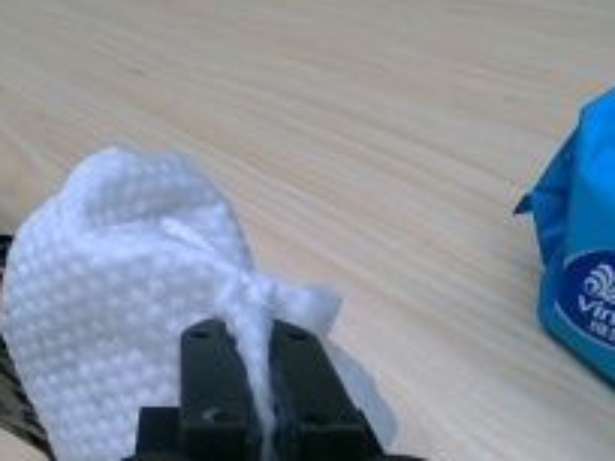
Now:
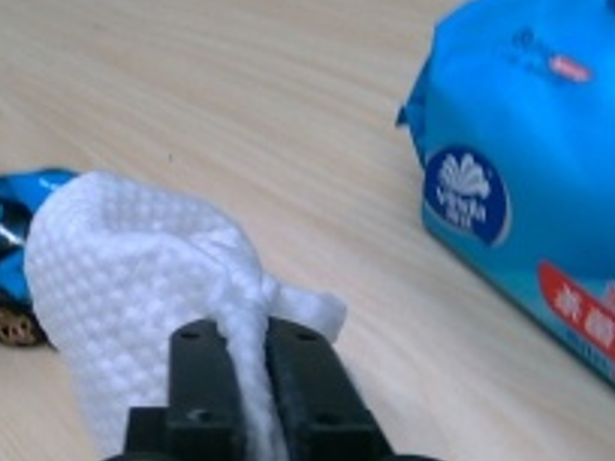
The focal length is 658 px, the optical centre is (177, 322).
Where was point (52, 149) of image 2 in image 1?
hidden
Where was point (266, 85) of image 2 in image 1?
[333, 148]
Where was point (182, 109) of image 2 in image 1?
[241, 172]
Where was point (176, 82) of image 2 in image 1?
[230, 140]
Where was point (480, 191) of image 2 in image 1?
out of view
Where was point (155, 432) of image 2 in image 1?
on the gripper
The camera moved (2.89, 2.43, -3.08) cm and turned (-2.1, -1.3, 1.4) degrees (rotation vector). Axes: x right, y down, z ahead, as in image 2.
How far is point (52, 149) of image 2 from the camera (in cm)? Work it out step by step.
In image 1: hidden, so can't triangulate
Depth ≈ 30.0 cm
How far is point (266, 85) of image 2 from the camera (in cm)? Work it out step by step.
In image 1: (333, 148)
Lens distortion: small
Without the rotation = (333, 148) rotated by (2.1, 1.3, -1.4) degrees = (346, 117)
Shift in x = 346 - 266 = 80 px
Pixels from centre = 346 - 177 = 169 px
Depth = (focal length × move right - pixels from centre × move ahead) / shift = (658 × 2.89 - 169 × (-3.08)) / 80 = (1901.62 - (-520.52)) / 80 = 2422.14 / 80 = 30.3 cm
